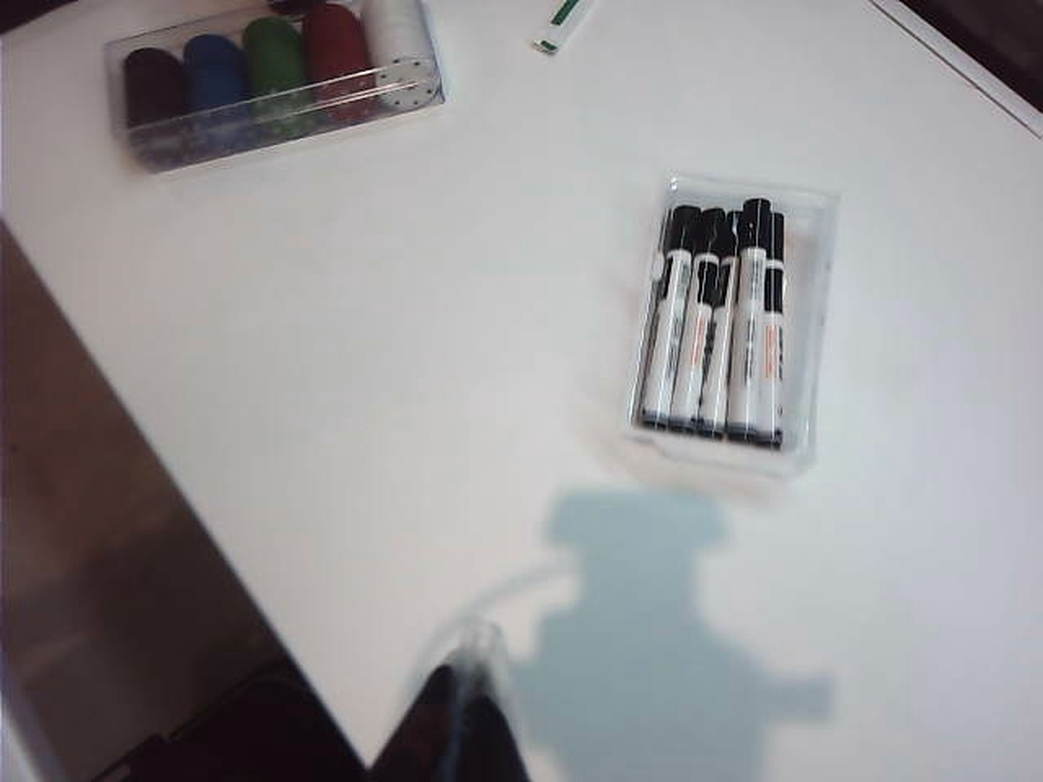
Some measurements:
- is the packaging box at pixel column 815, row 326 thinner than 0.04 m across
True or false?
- False
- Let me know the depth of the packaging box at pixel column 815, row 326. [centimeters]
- Approximately 42.9 cm
